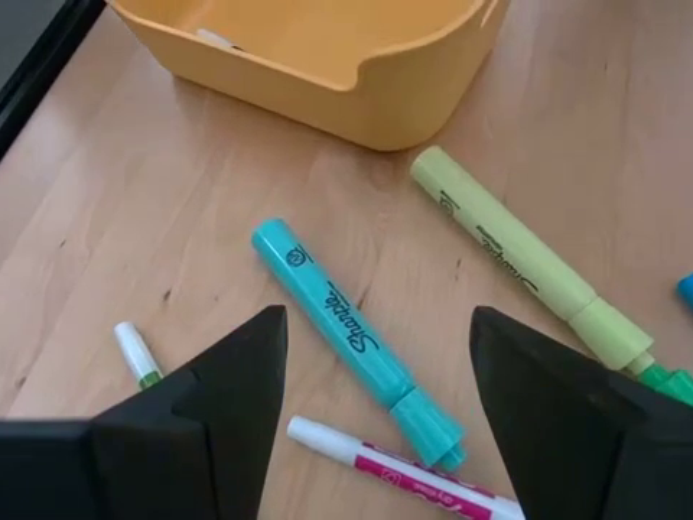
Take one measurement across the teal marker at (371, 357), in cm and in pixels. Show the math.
Real span: about 12.4 cm
Opposite edges: (266, 221), (457, 467)
Span in pixels = sqrt((457 - 266)^2 + (467 - 221)^2) = 311 px
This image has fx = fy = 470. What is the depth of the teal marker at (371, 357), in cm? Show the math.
Depth = focal length * real span / span in pixels = 470 * 12.4 / 311 = 18.7 cm
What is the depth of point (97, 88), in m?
0.289
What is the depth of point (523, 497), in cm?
8.3
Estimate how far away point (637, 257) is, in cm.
19.4
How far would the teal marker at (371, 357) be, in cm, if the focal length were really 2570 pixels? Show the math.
Depth = focal length * real span / span in pixels = 2570 * 12.4 / 311 = 102.5 cm
